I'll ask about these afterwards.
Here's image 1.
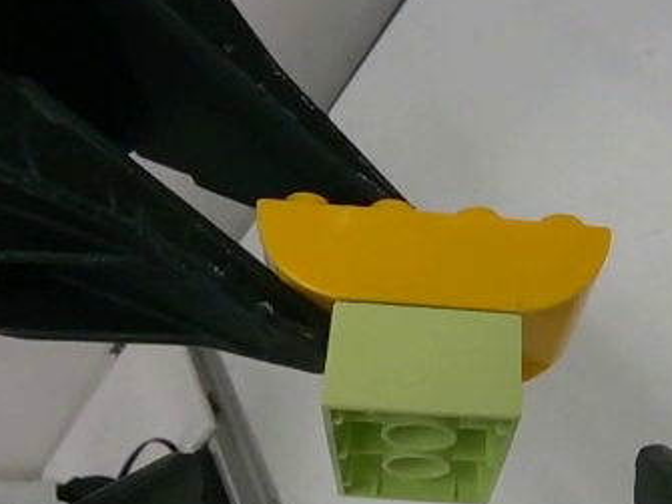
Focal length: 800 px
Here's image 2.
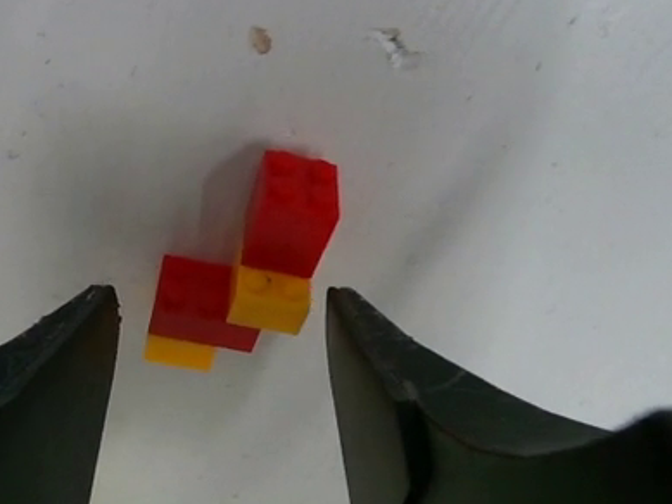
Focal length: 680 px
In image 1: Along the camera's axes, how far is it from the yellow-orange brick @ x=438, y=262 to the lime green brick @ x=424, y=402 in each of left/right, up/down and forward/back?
0.2 cm left, 2.4 cm down, 1.1 cm back.
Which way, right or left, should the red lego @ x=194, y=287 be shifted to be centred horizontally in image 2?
Right.
